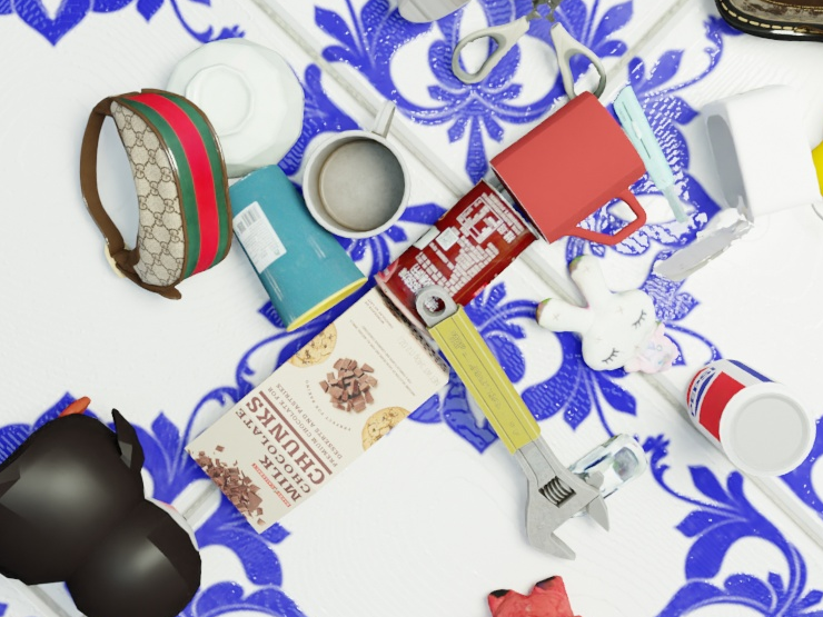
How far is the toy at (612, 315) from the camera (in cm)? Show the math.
Edge pixels: (569, 270), (678, 353)
Physical size ~ 11.4 cm
Size in the image = sqrt((678 - 569)**2 + (353 - 270)**2) = 137 px
Focal length ~ 1020 px
Depth = focal length * physical size / size in the image = 1020 * 11.4 / 137 = 84.9 cm
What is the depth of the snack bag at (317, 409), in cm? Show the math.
Edge pixels: (227, 497), (425, 333)
Physical size ~ 21.2 cm
Size in the image = sqrt((425 - 227)**2 + (497 - 333)**2) = 257 px
Depth = focal length * physical size / size in the image = 1020 * 21.2 / 257 = 84.1 cm
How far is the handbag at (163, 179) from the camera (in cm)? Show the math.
Edge pixels: (159, 88), (159, 294)
Physical size ~ 16.5 cm
Size in the image = 294 - 88 = 206 px
Depth = focal length * physical size / size in the image = 1020 * 16.5 / 206 = 81.7 cm
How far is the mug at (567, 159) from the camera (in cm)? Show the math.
Edge pixels: (538, 124), (624, 239)
Physical size ~ 11.5 cm
Size in the image = sqrt((624 - 538)**2 + (239 - 124)**2) = 144 px
Depth = focal length * physical size / size in the image = 1020 * 11.5 / 144 = 81.5 cm
